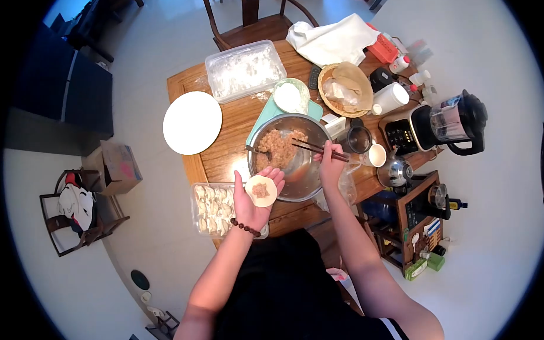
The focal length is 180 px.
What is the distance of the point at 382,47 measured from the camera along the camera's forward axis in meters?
0.683

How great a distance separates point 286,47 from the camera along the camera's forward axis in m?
0.666

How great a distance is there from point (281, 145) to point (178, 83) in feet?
1.689

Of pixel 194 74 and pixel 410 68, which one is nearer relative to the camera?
pixel 194 74

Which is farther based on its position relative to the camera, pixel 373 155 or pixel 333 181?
pixel 373 155

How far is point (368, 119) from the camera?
697 millimetres

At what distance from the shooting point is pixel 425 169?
94.1 cm

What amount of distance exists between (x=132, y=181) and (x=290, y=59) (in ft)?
5.177

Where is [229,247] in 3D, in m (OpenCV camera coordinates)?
(-0.090, 0.162, 0.347)

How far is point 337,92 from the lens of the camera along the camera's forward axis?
61.8cm

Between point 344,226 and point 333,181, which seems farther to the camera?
point 333,181

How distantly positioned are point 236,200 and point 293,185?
29.7 centimetres

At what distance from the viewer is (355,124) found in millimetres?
607

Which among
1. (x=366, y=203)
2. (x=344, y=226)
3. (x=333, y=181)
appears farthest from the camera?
(x=366, y=203)

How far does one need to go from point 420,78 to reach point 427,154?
1.408 feet

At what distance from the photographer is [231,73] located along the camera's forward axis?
2.027 ft

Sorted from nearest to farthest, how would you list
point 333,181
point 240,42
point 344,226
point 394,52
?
point 344,226 < point 333,181 < point 394,52 < point 240,42

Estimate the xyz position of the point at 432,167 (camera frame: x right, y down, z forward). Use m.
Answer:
(1.172, -0.006, 0.933)

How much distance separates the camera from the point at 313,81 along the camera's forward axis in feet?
2.149

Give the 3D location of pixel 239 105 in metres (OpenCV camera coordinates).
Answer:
(-0.124, -0.244, 0.645)

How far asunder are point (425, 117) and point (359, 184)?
402 mm

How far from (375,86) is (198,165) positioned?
30.76 inches

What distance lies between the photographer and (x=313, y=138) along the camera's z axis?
61.0cm
